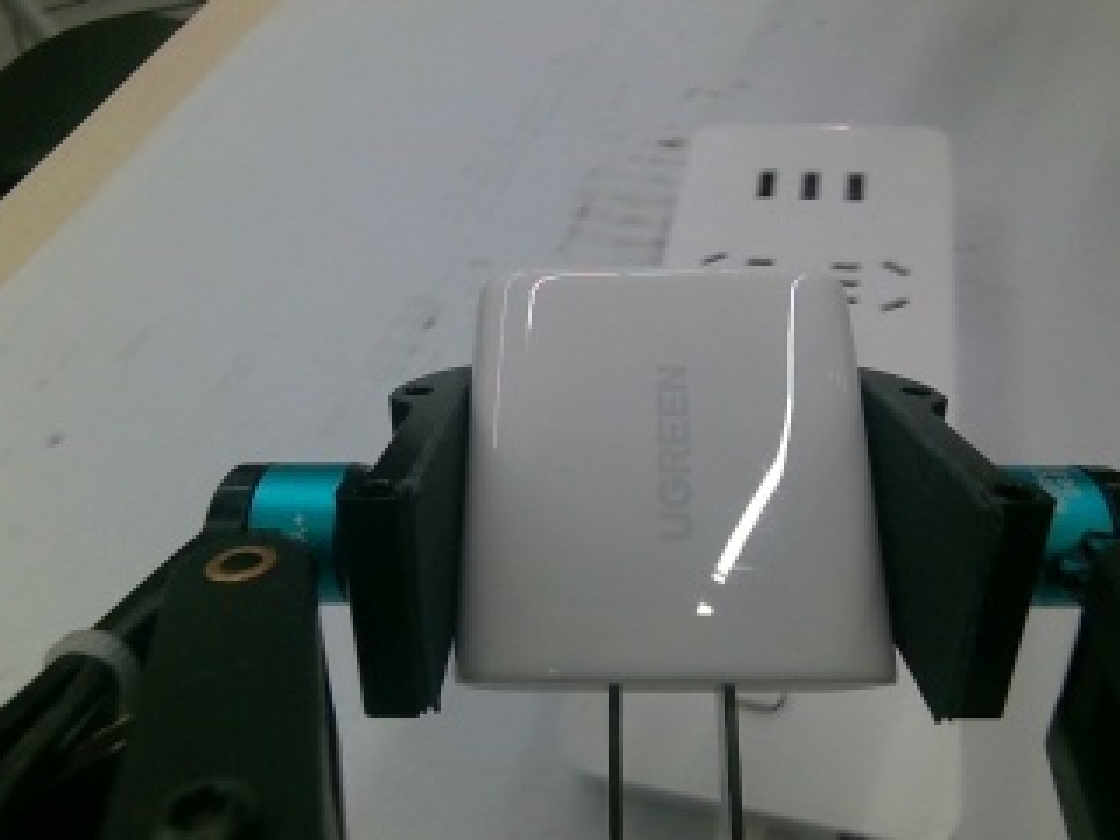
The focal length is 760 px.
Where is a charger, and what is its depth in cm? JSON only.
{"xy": [670, 544], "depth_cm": 8.7}
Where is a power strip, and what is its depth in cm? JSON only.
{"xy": [806, 197], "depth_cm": 24.6}
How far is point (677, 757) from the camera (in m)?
0.167
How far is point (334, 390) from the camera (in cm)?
27.6
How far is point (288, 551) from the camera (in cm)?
7.1
